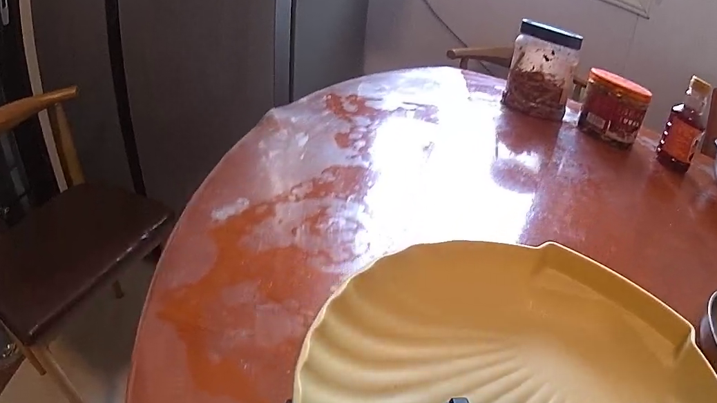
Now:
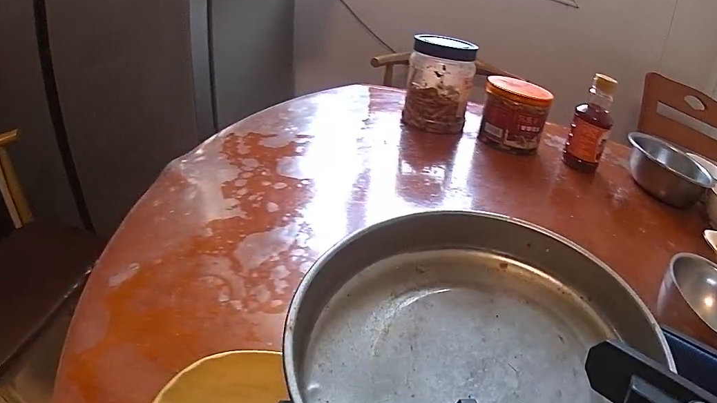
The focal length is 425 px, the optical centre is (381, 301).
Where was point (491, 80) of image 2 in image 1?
[594, 71]
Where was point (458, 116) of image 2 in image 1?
[561, 104]
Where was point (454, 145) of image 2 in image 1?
[555, 131]
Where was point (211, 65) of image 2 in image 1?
[292, 37]
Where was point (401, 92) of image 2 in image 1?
[495, 77]
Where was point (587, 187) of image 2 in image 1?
[677, 186]
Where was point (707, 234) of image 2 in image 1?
out of view
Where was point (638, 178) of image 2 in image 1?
out of view
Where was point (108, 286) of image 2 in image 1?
[211, 219]
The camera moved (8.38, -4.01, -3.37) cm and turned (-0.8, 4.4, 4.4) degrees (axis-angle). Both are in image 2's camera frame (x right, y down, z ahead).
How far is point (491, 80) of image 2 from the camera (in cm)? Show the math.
Match in image 1: (594, 71)
Lens distortion: too large to triangulate
Depth ≈ 54.6 cm
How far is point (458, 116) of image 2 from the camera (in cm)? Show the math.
Match in image 1: (561, 104)
Lens distortion: too large to triangulate
Depth ≈ 58.5 cm
